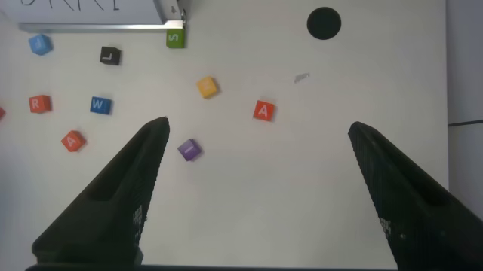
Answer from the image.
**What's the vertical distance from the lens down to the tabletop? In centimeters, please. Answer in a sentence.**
The camera is at 43.9 cm.

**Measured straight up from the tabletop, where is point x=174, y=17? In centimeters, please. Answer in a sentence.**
It's 2.0 cm up.

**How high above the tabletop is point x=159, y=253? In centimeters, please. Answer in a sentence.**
It's 0.0 cm up.

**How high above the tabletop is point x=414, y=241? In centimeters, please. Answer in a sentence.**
Its height is 35.2 cm.

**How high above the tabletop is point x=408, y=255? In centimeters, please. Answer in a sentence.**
Its height is 34.8 cm.

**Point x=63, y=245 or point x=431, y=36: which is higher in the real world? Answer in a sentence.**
Point x=63, y=245 is higher.

